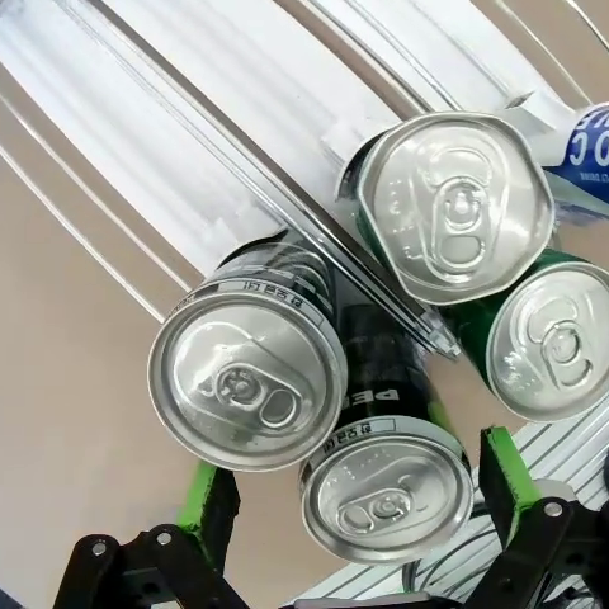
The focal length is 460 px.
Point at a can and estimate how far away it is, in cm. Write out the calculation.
Pixel: (249, 360)
Opposite edges: (192, 292), (330, 430)
Span in pixels = sqrt((330 - 192)^2 + (430 - 292)^2) = 195 px
Physical span ≈ 5.2 cm
Depth = focal length * physical span / span in pixels = 460 * 5.2 / 195 = 12.3 cm
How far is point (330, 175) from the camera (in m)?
0.24
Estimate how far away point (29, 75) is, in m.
0.20
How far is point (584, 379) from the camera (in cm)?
13.1
